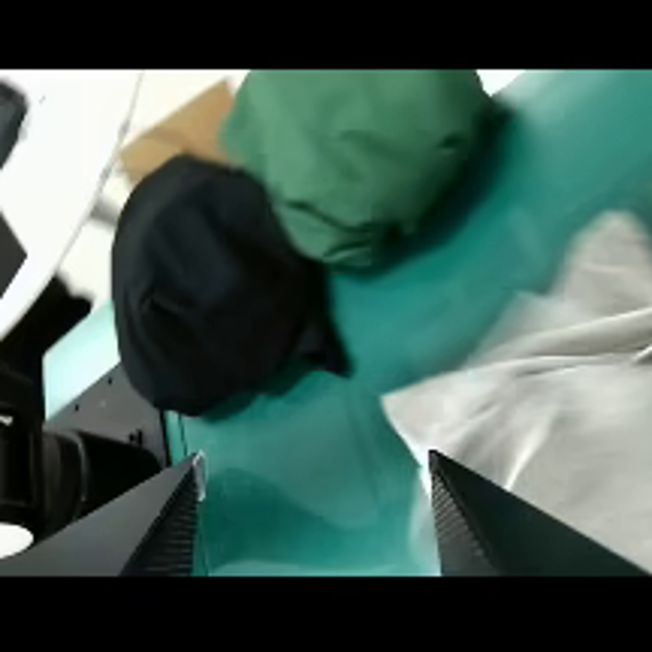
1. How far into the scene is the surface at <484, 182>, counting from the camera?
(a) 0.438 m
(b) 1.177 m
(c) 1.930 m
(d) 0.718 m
a
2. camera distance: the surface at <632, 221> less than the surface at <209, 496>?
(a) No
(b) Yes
b
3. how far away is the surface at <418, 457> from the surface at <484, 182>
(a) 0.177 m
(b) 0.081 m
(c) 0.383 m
a
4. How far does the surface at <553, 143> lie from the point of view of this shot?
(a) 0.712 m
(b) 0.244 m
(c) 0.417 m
c
